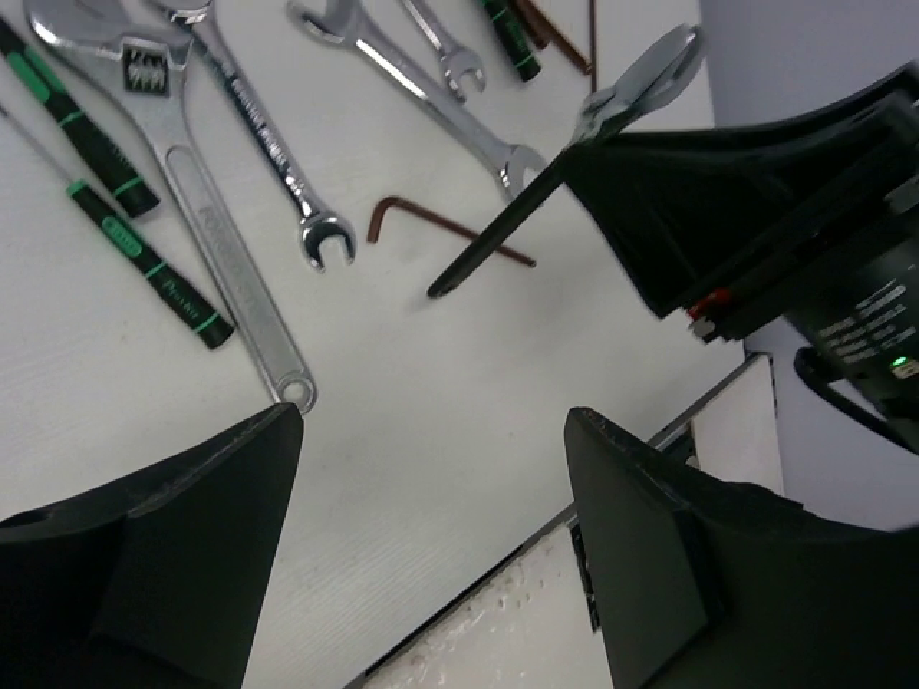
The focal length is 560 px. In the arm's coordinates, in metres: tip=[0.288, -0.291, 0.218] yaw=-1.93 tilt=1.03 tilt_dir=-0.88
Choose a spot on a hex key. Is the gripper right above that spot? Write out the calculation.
Hex key: pixel (432, 218)
Where the gripper would land: (212, 370)
Error right in the picture: about 0.140 m
Error up in the picture: about 0.096 m
Picture right, in the arm's axes = (cos(yaw), sin(yaw)) = (cos(-1.93), sin(-1.93)) = (-0.352, -0.936)
Picture up, in the arm's axes = (-sin(yaw), cos(yaw)) = (0.936, -0.352)
Move = error right * picture right + error up * picture up = 0.140 * (-0.352, -0.936) + 0.096 * (0.936, -0.352) = (0.041, -0.165) m
Goal = tip + move = (0.288, -0.291) + (0.041, -0.165) = (0.329, -0.456) m
Length of the move = sqrt(0.041^2 + (-0.165)^2) = 0.170 m
Lined up (within 0.02 m)? 0.170 >= 0.02, so no
